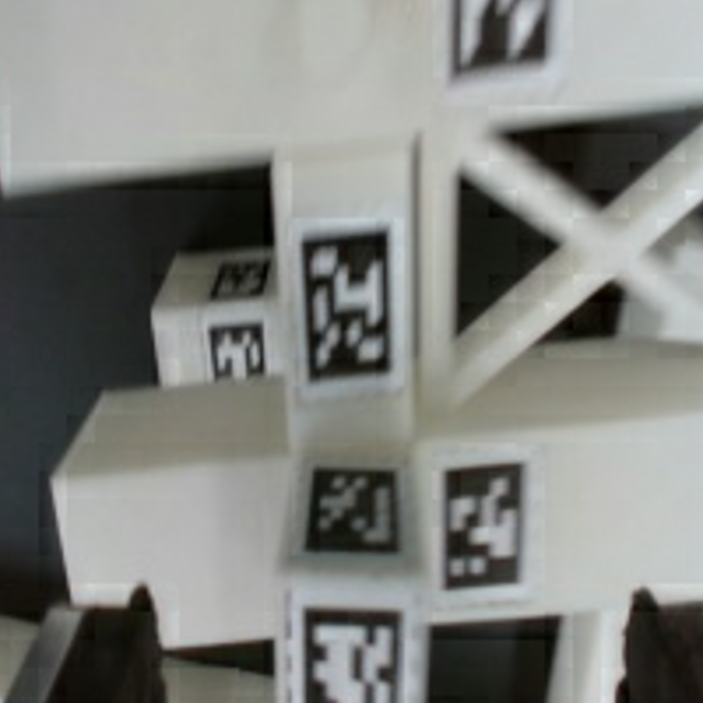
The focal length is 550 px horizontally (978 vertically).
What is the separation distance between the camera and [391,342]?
13.3cm

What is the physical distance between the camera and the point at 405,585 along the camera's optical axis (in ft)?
0.38

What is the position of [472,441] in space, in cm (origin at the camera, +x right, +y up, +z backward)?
(3.1, -1.3, -14.0)

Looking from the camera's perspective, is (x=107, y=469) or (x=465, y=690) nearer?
(x=107, y=469)

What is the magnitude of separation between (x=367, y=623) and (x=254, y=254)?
0.13m

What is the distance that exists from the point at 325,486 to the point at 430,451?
2.8cm

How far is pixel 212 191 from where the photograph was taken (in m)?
0.23

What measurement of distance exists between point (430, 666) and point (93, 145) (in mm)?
213

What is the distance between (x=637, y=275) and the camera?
0.14 meters

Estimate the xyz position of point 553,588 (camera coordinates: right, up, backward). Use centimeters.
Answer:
(5.4, -3.6, -14.9)

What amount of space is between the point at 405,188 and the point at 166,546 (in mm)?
82

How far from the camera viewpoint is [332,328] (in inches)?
5.22

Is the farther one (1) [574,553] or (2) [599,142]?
(2) [599,142]

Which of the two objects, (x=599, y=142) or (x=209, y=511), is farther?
(x=599, y=142)

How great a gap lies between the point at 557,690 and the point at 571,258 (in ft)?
0.57

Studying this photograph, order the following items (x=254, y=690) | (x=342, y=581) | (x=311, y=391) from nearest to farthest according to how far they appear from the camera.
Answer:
1. (x=342, y=581)
2. (x=311, y=391)
3. (x=254, y=690)

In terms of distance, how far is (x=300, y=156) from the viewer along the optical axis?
0.12 meters

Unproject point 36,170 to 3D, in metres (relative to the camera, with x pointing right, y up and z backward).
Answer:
(-0.069, 0.022, -0.123)

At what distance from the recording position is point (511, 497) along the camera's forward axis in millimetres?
143

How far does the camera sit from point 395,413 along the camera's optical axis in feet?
0.45

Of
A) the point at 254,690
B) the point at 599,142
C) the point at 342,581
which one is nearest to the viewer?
the point at 342,581

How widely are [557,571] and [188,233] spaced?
0.16m

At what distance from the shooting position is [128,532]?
0.485 ft
